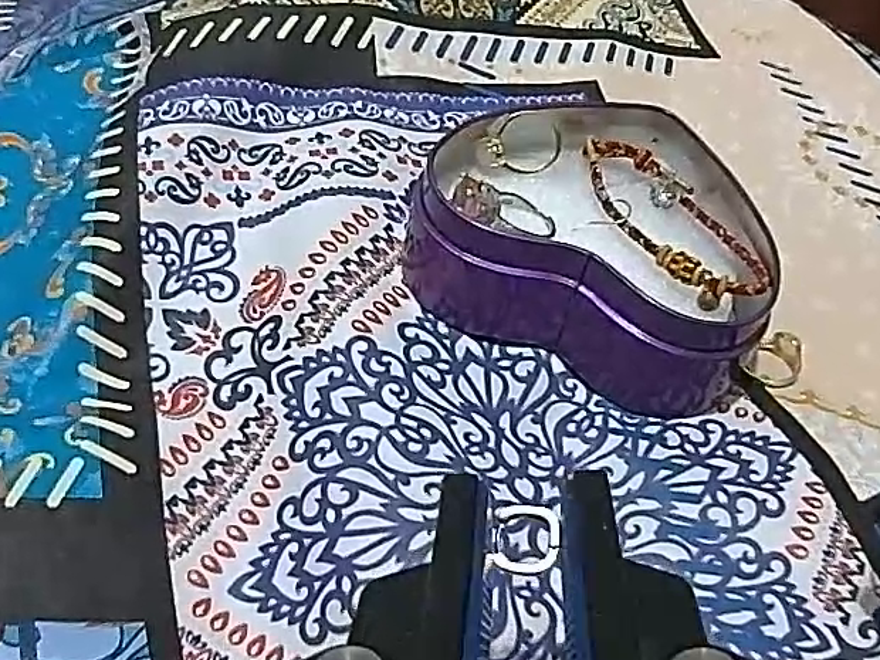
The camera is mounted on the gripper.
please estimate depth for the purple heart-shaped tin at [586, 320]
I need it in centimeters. 22.1
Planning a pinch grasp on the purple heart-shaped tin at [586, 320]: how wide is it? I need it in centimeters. 9.8
